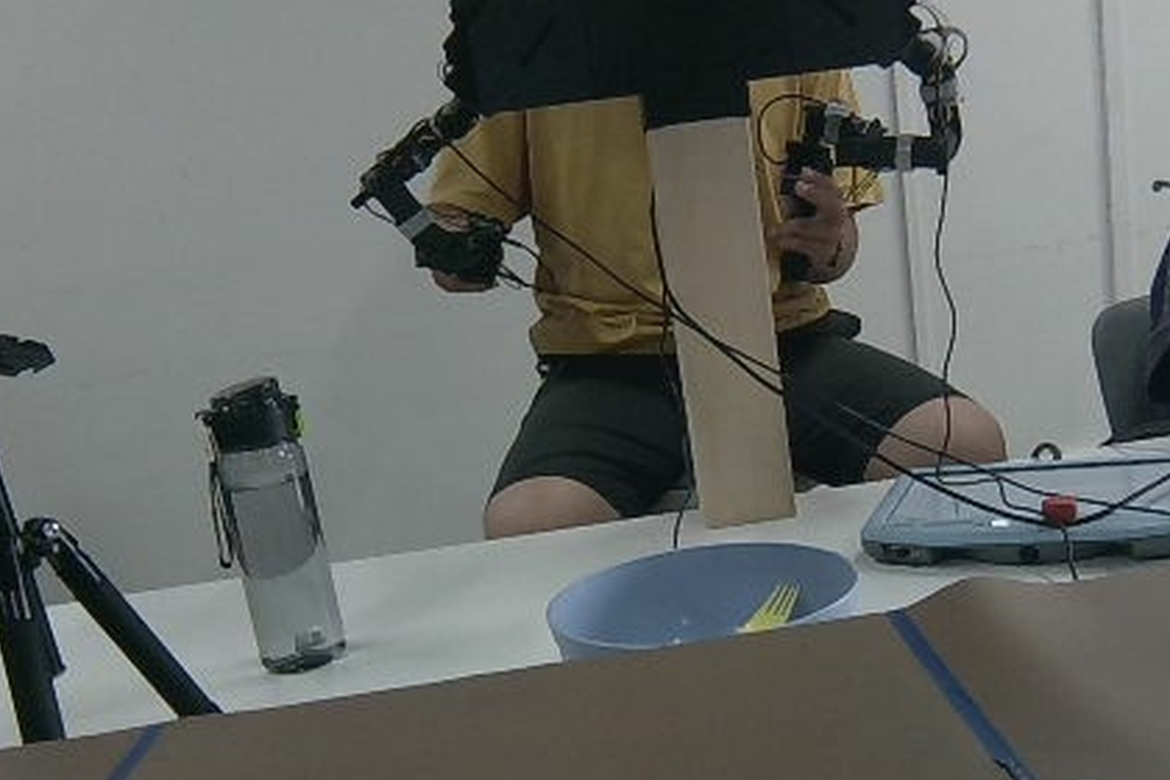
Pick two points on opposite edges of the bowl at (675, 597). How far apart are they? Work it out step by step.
Real size ≈ 19.7 cm
Opposite edges: (547, 618), (854, 567)
Size in pixels = sqrt((854 - 547)^2 + (618 - 567)^2) = 311 px
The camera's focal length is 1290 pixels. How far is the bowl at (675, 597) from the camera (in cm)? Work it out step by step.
Distance from the camera = focal length * real size / size in pixels = 1290 * 19.7 / 311 = 81.7 cm
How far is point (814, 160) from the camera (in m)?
1.447
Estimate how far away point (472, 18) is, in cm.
115.6
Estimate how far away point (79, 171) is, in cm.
228.6
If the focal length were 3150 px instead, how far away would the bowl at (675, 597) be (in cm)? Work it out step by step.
Distance from the camera = focal length * real size / size in pixels = 3150 * 19.7 / 311 = 199.5 cm
